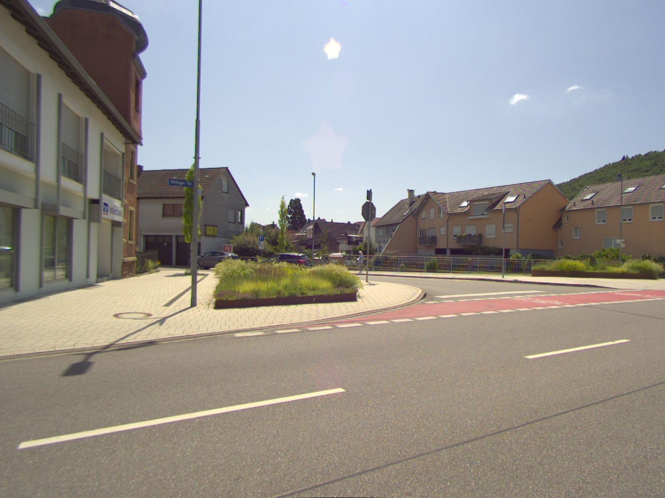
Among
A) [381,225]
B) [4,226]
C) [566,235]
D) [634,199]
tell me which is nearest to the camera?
[4,226]

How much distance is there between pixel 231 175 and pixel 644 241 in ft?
135

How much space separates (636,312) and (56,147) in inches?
628

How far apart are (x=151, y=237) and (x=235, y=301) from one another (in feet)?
119

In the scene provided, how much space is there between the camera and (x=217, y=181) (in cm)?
4166

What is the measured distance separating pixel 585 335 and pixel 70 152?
14.4 m

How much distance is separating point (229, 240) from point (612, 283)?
31.8m

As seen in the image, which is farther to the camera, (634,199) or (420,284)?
(634,199)

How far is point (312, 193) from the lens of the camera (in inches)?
1439

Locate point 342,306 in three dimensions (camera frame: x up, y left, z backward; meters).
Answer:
(-1.42, -0.27, -10.39)

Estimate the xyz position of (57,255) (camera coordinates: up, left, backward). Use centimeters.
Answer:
(-19, 884, -1338)

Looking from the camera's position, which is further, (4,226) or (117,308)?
(4,226)

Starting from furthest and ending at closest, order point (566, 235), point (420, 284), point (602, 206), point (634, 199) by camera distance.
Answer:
1. point (566, 235)
2. point (602, 206)
3. point (634, 199)
4. point (420, 284)

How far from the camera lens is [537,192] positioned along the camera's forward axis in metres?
46.3

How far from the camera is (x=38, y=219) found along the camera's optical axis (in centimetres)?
1137

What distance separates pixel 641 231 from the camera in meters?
37.6

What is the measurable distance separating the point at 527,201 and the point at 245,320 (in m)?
45.0

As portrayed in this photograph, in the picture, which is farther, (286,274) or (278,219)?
(278,219)

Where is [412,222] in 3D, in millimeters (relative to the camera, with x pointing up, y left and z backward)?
(3893, -12365, -62682)

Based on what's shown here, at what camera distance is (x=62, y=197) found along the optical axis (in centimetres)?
1305

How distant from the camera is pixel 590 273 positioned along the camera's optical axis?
2413 centimetres

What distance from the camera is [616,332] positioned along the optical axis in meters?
7.69

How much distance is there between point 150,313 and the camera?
883cm
